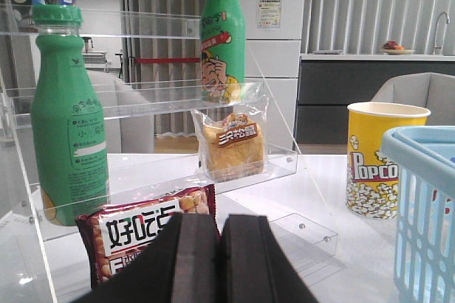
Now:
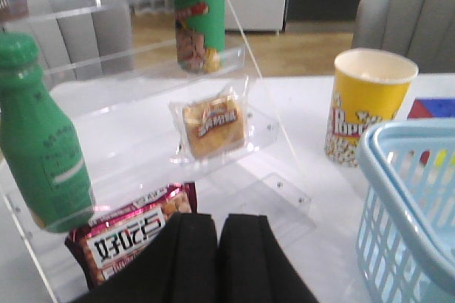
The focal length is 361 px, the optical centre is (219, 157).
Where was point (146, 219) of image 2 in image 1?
[163, 209]
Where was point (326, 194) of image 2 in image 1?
[353, 239]
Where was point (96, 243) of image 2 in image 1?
[108, 223]
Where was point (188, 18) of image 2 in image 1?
[213, 48]
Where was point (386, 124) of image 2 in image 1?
[409, 128]
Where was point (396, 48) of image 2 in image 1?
hidden
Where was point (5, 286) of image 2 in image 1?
out of view
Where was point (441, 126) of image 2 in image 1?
out of view
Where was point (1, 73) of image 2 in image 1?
[48, 32]
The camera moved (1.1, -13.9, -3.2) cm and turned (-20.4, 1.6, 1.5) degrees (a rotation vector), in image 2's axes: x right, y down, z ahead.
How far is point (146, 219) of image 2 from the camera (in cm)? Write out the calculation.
In image 1: (163, 209)
Lens distortion: small
With the camera's turn undone = (163, 209) rotated by (20.4, -1.6, -1.5) degrees = (151, 81)
Parallax in y = 81 - 219 = -138 px
Pixels from centre = 81 - 157 = -76 px
Depth = (focal length · move down - pixels from centre · move ahead) / parallax = (361 · (-13.9) - (-76) · (-3.2)) / (-138) = (-5017.9 - 243.2) / (-138) = -5261.1 / (-138) = 38.1 cm
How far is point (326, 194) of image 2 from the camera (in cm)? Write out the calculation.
In image 1: (353, 239)
Lens distortion: small
With the camera's turn undone = (353, 239) rotated by (20.4, -1.6, -1.5) degrees = (340, 105)
Parallax in y = 105 - 194 = -89 px
Pixels from centre = 105 - 157 = -52 px
Depth = (focal length · move down - pixels from centre · move ahead) / parallax = (361 · (-13.9) - (-52) · (-3.2)) / (-89) = (-5017.9 - 166.4) / (-89) = -5184.3 / (-89) = 58.3 cm
